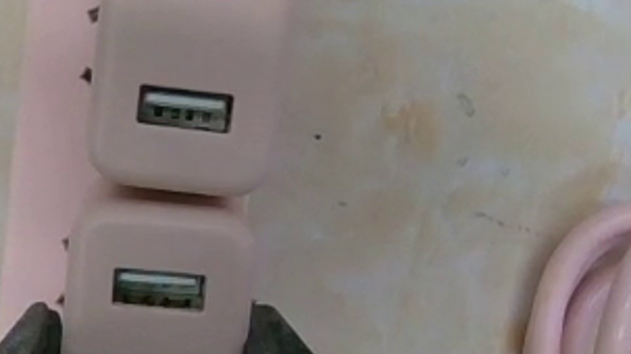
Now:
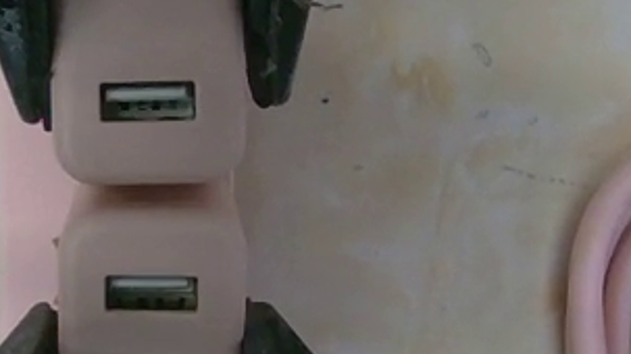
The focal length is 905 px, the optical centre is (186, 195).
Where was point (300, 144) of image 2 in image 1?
[292, 177]
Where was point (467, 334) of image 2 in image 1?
out of view
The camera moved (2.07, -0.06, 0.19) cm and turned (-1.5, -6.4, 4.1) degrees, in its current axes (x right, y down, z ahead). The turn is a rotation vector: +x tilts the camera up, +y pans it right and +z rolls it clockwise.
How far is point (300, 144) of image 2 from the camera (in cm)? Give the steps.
Match in image 1: (292, 177)
Lens distortion: small
Corrected for the turn = (292, 177) rotated by (1.5, 6.4, -4.1) degrees = (394, 141)
Shift in x = 394 - 300 = 94 px
Pixels from centre = 394 - 186 = 208 px
Depth = (focal length * move right - pixels from centre * move ahead) / shift = (905 * 2.07 - 208 * 0.19) / 94 = (1873.35 - 39.52) / 94 = 1833.83 / 94 = 19.5 cm
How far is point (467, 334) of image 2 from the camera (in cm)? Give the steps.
Match in image 1: out of view, so can't triangulate
Depth: about 20.9 cm
